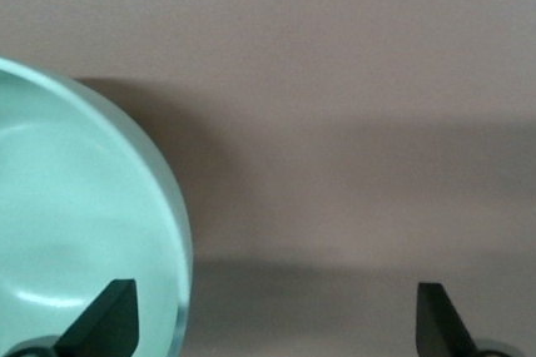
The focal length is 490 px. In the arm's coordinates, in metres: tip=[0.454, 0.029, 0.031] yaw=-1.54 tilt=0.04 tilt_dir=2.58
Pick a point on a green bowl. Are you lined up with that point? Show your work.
Green bowl: pixel (44, 199)
Going straight down, the gripper lands at: (289, 245)
Offset right in the picture ≈ -0.100 m
Offset up in the picture ≈ 0.022 m
Picture right, in the arm's axes = (cos(yaw), sin(yaw)) = (cos(-1.54), sin(-1.54)) = (0.031, -1.000)
Picture up, in the arm's axes = (-sin(yaw), cos(yaw)) = (1.000, 0.031)
Move = offset right * picture right + offset up * picture up = -0.100 * (0.031, -1.000) + 0.022 * (1.000, 0.031) = (0.019, 0.101) m
New position = tip + move = (0.454, 0.029) + (0.019, 0.101) = (0.473, 0.130) m
Length of the move = sqrt(0.019^2 + 0.101^2) = 0.103 m
Lined up (within 0.02 m)? 0.103 >= 0.02, so no
